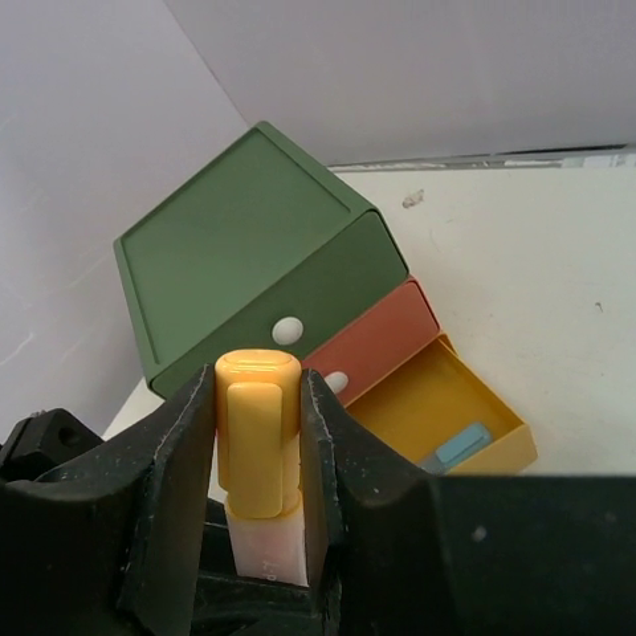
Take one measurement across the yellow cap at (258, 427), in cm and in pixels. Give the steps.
Real size ≈ 4.9 cm
Opposite edges: (258, 350), (258, 517)
Apparent size = 517 − 350 = 167 px
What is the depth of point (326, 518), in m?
0.073
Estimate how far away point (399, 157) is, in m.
0.727
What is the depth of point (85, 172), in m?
0.659
